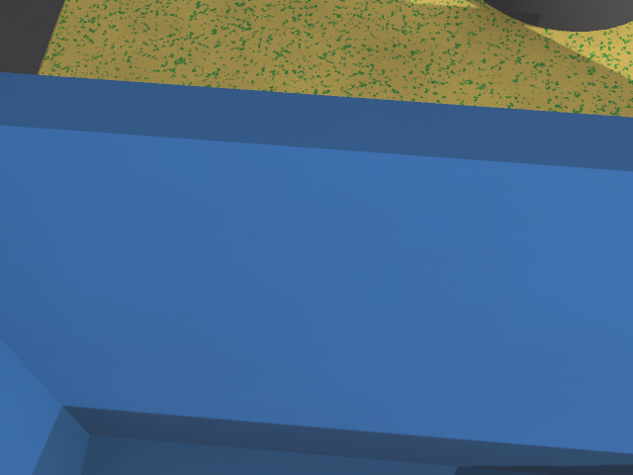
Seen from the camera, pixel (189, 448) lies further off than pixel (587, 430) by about 6.1 cm.
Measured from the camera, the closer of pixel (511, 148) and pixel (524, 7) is pixel (511, 148).
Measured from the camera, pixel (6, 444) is 24.1 cm away.
